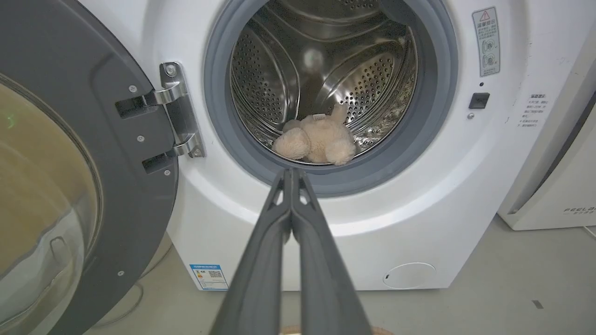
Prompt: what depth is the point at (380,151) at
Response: approx. 16.4 inches

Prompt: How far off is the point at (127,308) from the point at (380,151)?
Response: approx. 28.5 inches

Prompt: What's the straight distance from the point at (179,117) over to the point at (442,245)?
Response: approx. 20.8 inches

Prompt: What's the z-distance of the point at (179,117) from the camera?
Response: approx. 13.0 inches

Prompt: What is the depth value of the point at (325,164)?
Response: approx. 18.7 inches

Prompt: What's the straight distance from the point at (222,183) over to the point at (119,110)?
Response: approx. 7.4 inches

